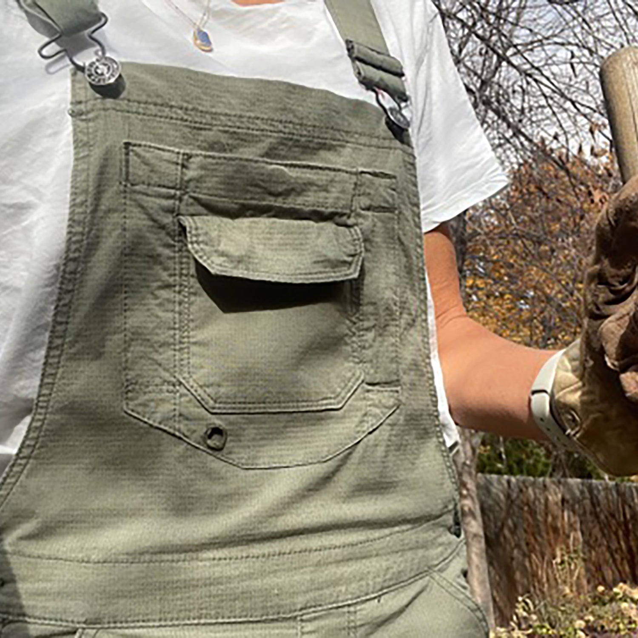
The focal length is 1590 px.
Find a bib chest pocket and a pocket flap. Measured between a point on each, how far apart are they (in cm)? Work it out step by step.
Bib chest pocket: at (255, 303), depth ≈ 108.7 cm
Pocket flap: at (275, 248), depth ≈ 109.7 cm
Difference across the image ≈ 4.0 cm
Depth difference = 109.7 − 108.7 = 1.0 cm
Distance = √(difference across the image² + depth difference²) = √(4.0² + 1.0²) = 4.1 cm
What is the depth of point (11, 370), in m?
1.007
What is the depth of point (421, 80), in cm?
123.9
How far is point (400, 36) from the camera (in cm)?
122.3
